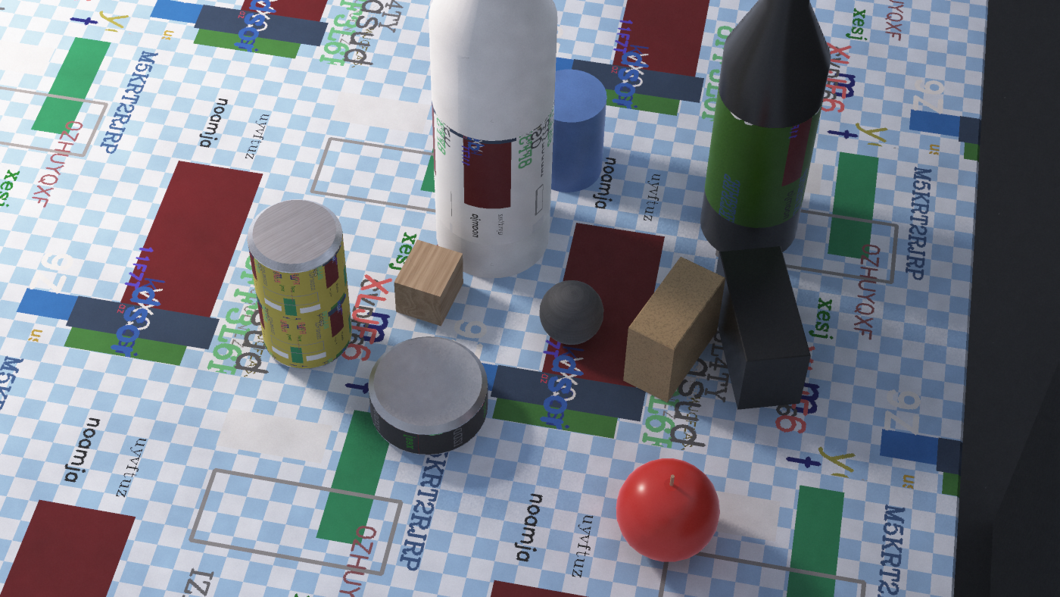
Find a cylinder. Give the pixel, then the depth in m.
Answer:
[578, 130], 1.436 m

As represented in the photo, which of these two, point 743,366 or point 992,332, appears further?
point 992,332

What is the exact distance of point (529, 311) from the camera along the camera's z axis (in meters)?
1.417

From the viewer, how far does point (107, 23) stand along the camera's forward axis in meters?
1.600

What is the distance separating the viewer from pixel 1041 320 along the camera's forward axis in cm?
256.6

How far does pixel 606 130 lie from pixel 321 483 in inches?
15.75

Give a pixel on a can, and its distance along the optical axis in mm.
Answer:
(300, 282), 1297 mm

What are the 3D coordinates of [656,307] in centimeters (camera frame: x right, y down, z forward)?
(9.0, 0.6, 133.9)

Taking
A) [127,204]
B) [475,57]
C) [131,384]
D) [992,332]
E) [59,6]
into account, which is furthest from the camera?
[992,332]

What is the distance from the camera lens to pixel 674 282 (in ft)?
4.437

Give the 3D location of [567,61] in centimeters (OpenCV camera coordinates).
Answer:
(3.2, -19.9, 158.0)

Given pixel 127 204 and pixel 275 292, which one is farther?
pixel 127 204

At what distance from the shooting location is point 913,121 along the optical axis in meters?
1.545

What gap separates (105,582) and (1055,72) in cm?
199.8

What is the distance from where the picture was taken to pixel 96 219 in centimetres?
146.6

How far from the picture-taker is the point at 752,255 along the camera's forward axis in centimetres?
137.6

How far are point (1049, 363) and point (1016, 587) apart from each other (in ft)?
1.579

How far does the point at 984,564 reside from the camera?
7.646 feet

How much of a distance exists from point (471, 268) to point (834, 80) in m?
0.368
